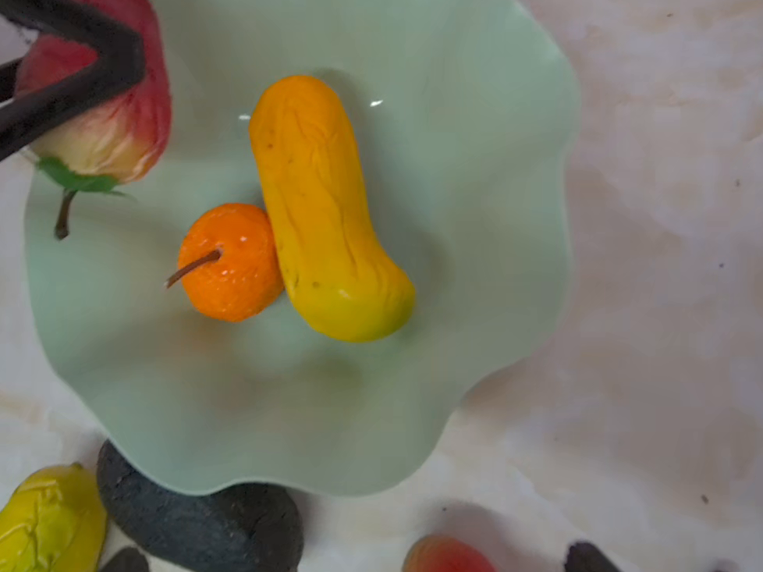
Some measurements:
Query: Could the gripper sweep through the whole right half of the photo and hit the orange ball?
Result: No.
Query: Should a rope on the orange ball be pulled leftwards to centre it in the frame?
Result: No.
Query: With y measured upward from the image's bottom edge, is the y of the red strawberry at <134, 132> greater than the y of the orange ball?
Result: Yes.
